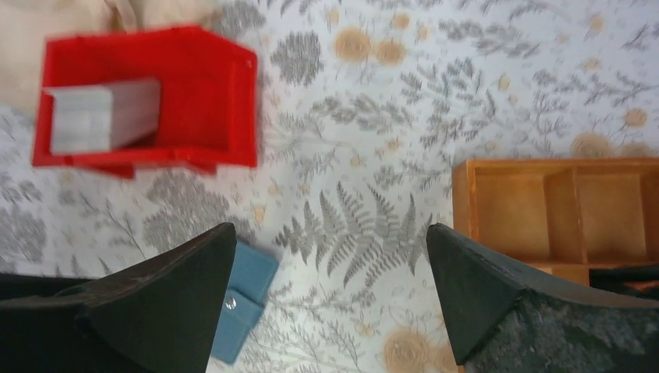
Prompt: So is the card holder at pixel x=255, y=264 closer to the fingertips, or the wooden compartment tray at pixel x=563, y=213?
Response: card holder

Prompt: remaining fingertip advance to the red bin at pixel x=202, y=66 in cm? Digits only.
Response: 23.1

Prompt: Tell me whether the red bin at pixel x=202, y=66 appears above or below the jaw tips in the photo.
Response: above

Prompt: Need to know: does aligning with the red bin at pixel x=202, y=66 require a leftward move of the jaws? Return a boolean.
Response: true

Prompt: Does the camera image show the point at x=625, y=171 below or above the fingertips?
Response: above

